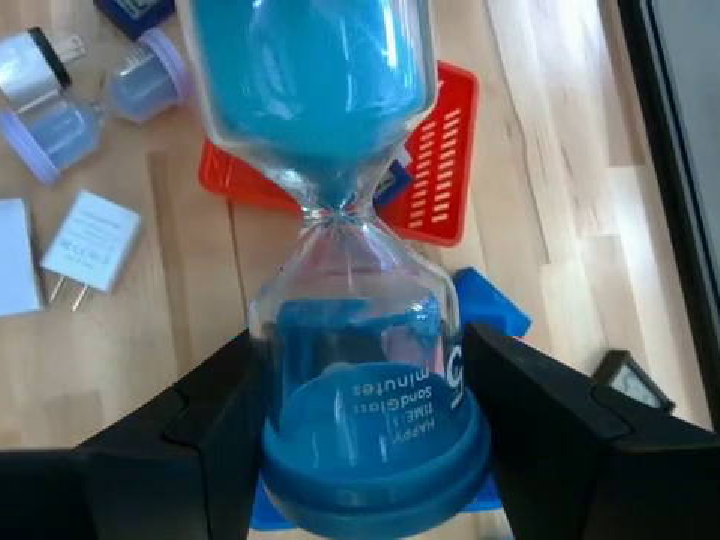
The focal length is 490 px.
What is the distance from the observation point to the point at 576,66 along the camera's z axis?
1.360ft

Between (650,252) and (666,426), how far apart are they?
0.409 m

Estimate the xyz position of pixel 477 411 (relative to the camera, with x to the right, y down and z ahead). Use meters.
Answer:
(0.021, 0.026, 0.091)

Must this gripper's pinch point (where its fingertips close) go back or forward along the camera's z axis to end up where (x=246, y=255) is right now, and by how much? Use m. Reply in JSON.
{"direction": "forward", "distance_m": 0.195}

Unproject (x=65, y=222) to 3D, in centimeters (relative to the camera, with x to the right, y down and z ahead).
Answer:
(-15.9, -2.5, 25.3)

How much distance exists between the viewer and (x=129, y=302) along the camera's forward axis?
0.916 ft

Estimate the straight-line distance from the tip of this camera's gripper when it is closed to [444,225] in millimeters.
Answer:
201

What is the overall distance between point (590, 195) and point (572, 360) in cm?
13.3

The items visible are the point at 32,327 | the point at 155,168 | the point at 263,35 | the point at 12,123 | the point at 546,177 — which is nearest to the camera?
the point at 263,35

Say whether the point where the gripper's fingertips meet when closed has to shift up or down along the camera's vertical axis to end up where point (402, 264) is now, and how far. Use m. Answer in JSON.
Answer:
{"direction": "up", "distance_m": 0.018}

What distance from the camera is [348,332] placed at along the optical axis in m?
0.081

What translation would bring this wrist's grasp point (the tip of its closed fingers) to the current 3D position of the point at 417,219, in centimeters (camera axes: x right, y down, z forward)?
(3.3, -5.0, 20.9)

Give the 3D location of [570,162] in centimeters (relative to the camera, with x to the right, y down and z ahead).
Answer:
(16.8, -8.6, 40.1)

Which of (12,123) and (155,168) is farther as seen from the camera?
(155,168)

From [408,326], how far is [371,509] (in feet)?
0.099

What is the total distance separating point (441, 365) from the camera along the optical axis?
8.5 centimetres

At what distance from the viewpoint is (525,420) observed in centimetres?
7.8

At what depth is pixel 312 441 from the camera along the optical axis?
0.082 meters

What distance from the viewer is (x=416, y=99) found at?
0.263 feet

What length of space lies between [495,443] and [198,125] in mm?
278

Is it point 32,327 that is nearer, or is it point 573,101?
point 32,327

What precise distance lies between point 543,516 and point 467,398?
0.073ft

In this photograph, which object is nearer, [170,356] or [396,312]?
[396,312]

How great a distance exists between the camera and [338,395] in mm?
81

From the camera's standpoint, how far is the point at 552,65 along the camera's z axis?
1.333ft

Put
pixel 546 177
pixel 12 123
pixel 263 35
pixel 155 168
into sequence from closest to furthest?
pixel 263 35, pixel 12 123, pixel 155 168, pixel 546 177

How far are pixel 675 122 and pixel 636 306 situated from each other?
0.161 meters
